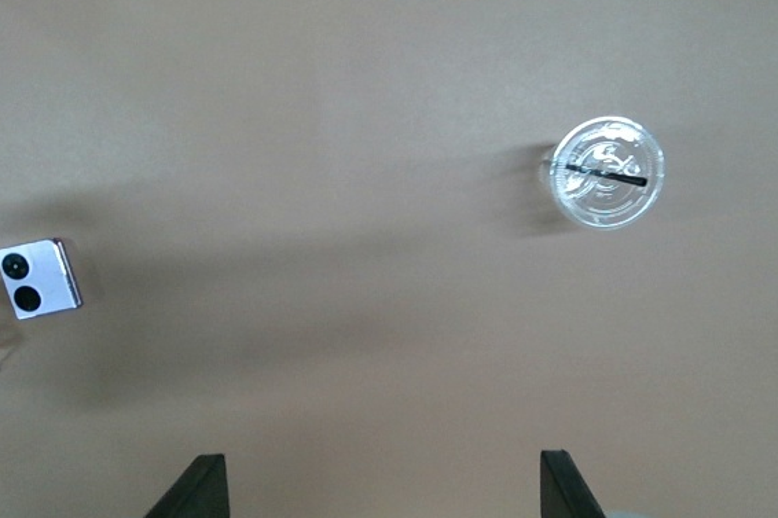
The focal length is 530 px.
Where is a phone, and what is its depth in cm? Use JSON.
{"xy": [36, 271], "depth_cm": 61.3}
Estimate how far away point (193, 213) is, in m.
0.61
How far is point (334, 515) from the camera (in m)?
0.69
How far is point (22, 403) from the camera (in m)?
0.67
